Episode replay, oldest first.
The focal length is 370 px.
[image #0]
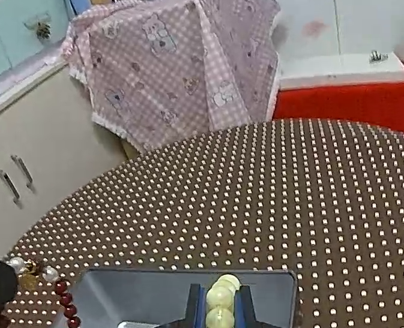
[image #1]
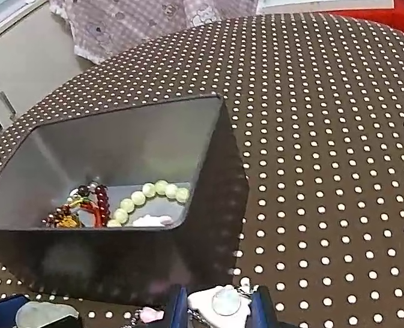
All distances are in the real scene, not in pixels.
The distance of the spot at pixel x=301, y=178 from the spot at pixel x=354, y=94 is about 0.10m.
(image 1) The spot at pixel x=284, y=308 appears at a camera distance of 0.17m.
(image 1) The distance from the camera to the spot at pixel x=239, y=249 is 0.20m.
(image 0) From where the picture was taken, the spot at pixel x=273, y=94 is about 1.44m away.
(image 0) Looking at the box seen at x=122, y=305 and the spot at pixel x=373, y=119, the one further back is the spot at pixel x=373, y=119.
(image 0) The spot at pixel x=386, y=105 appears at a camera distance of 1.34m.
